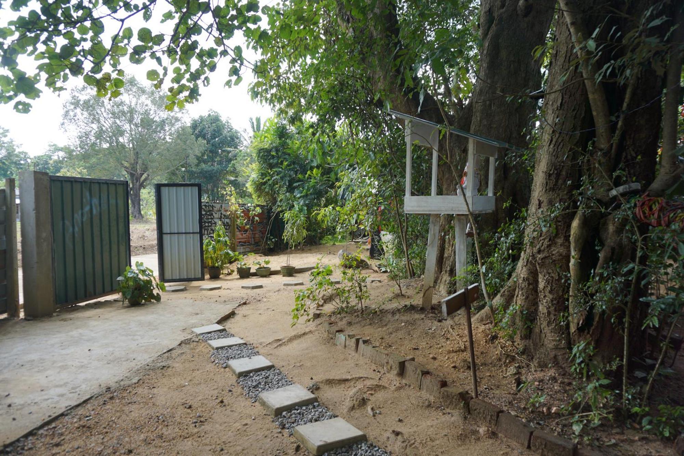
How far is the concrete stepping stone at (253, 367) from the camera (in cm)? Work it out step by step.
Opposite edges: (231, 370), (268, 360)
Real size ~ 33.6 cm
Size in the image = sqrt((268 - 231)**2 + (370 - 360)**2) = 38 px
Focal length ~ 420 px
Distance from the camera = focal length * real size / size in the image = 420 * 33.6 / 38 = 371.4 cm
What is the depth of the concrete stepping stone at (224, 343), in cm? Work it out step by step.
Opposite edges: (209, 345), (243, 340)
Real size ~ 35.2 cm
Size in the image = sqrt((243 - 209)**2 + (345 - 340)**2) = 34 px
Distance from the camera = focal length * real size / size in the image = 420 * 35.2 / 34 = 434.8 cm
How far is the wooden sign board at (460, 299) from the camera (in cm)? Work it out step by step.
Opposite edges: (441, 309), (479, 289)
Real size ~ 26.0 cm
Size in the image = sqrt((479 - 441)**2 + (309 - 289)**2) = 43 px
Distance from the camera = focal length * real size / size in the image = 420 * 26.0 / 43 = 254.0 cm
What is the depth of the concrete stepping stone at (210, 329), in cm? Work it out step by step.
Opposite edges: (192, 331), (222, 326)
Real size ~ 35.4 cm
Size in the image = sqrt((222 - 192)**2 + (331 - 326)**2) = 30 px
Distance from the camera = focal length * real size / size in the image = 420 * 35.4 / 30 = 495.6 cm
